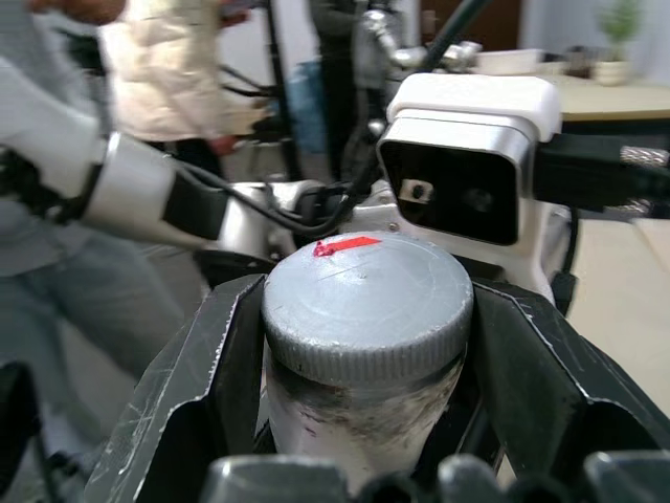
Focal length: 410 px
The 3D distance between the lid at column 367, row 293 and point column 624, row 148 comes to 2.8in.
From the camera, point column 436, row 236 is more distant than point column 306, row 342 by 2.6in.
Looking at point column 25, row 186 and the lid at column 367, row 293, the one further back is point column 25, row 186.
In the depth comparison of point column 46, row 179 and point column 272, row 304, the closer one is point column 272, row 304.
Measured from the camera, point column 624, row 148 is 3.9in away.
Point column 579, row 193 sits 4.1in from the camera.
